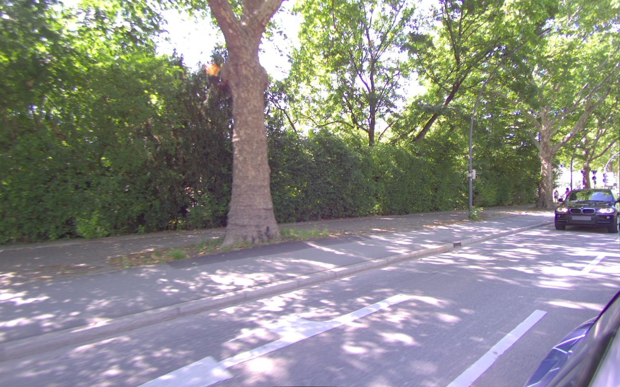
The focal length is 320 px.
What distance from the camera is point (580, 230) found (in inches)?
497

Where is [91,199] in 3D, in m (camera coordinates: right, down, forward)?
(-5.63, 0.24, 8.43)

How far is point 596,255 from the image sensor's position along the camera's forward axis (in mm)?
7558

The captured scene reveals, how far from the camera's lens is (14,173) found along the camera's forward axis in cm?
749

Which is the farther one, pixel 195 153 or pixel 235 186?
pixel 195 153

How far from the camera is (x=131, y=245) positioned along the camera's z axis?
7983mm

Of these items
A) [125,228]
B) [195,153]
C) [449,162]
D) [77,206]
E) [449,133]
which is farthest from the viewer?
[449,162]

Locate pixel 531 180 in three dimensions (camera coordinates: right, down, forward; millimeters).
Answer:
(24506, -979, 34852)

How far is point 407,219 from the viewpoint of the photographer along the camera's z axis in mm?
15226

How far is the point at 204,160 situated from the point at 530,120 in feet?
100

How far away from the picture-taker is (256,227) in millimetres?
7561

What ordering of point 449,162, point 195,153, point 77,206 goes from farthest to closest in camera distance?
1. point 449,162
2. point 195,153
3. point 77,206

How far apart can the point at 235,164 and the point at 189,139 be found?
3094 millimetres

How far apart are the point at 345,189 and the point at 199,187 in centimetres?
684

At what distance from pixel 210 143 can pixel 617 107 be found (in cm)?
4061

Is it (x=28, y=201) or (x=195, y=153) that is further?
(x=195, y=153)

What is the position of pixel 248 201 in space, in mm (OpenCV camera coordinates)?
(-1355, 267, 7591)

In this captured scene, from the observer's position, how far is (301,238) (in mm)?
8088

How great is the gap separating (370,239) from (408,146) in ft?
33.2

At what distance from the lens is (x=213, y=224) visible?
1117cm

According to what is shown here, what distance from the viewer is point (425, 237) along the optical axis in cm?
978

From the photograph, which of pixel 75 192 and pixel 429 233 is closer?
pixel 75 192

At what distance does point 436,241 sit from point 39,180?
1037 centimetres
